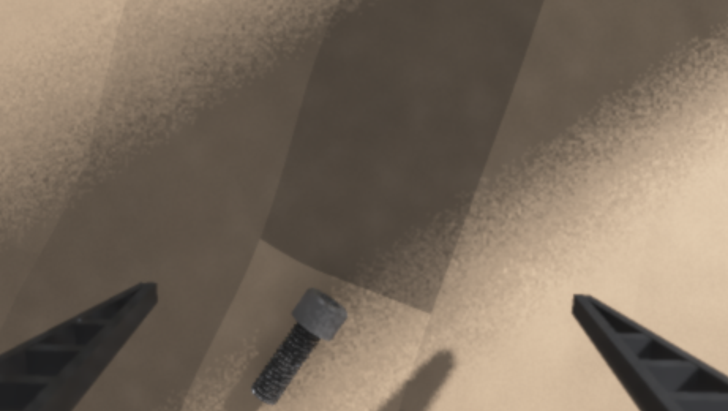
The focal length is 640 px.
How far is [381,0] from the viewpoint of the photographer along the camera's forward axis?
0.168 meters

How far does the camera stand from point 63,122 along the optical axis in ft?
0.562

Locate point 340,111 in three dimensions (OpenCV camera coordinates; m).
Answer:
(-0.006, -0.025, 0.168)

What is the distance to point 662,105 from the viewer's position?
0.165m

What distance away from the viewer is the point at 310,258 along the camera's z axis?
168 millimetres

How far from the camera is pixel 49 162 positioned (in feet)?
0.562

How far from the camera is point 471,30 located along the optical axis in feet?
0.548

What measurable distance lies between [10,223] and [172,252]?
0.044m

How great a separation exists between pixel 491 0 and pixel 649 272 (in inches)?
3.22

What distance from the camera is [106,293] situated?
17.1cm

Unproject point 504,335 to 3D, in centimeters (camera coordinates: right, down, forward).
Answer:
(3.7, 3.4, 16.6)

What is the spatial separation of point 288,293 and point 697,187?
0.110 meters

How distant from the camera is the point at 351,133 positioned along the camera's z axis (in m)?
0.168

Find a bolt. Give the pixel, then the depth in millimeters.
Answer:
[299, 343], 159 millimeters
